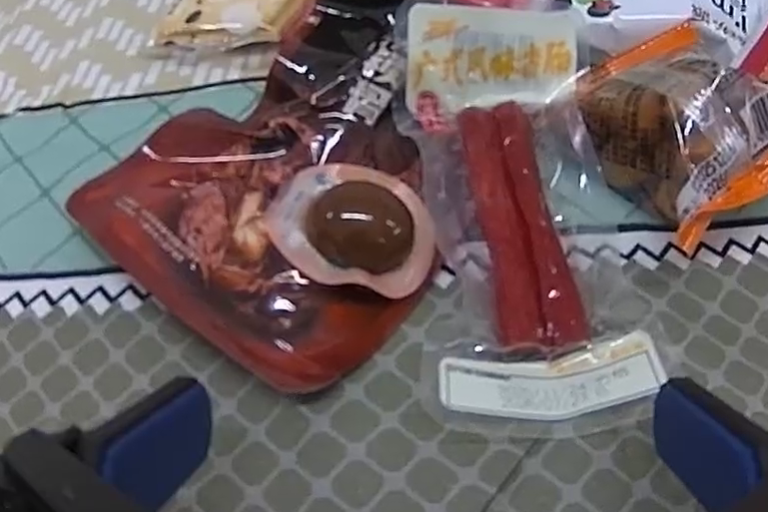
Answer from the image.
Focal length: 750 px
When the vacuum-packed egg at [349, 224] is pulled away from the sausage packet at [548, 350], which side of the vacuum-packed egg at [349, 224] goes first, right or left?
Left.
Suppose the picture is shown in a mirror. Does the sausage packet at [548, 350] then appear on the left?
Yes.
